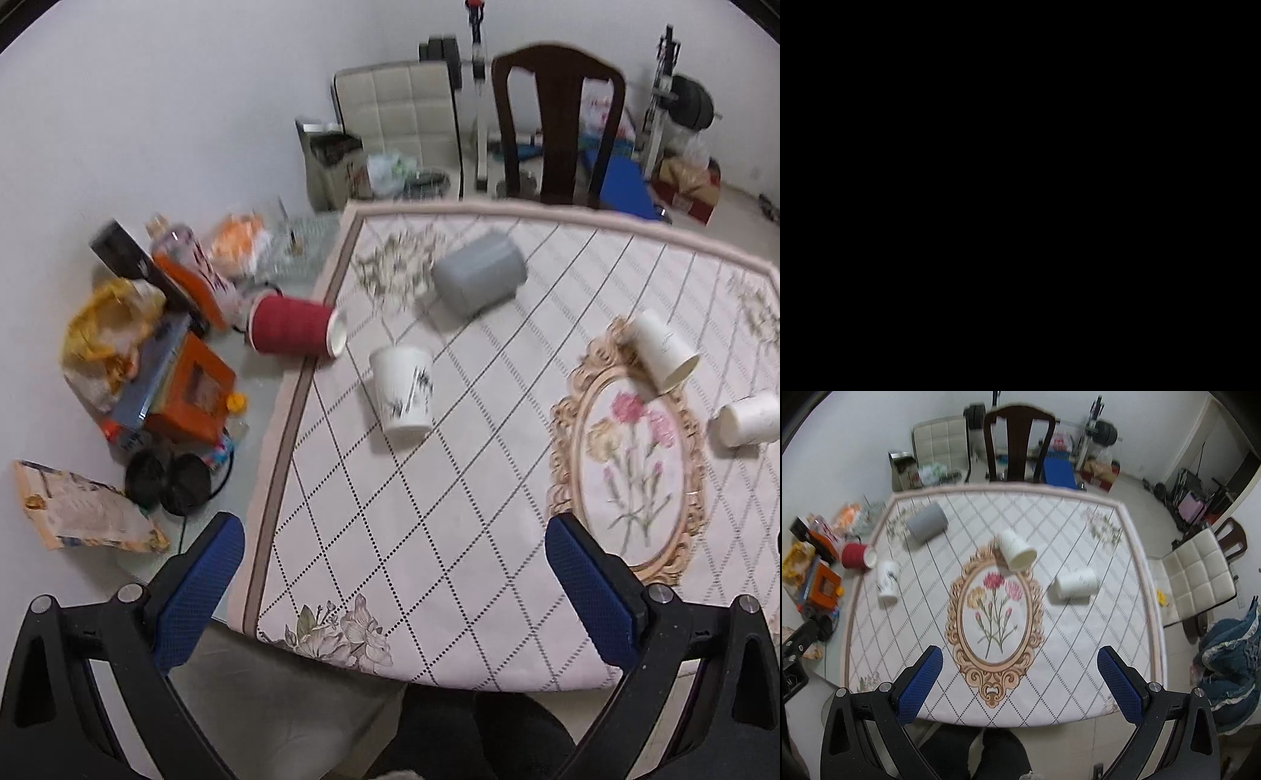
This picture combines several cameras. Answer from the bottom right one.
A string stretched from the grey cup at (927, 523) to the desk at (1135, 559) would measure 61.8 cm.
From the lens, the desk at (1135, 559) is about 50.0 cm away.
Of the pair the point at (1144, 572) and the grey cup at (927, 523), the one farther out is the point at (1144, 572).
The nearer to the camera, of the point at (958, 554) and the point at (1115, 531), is the point at (958, 554).
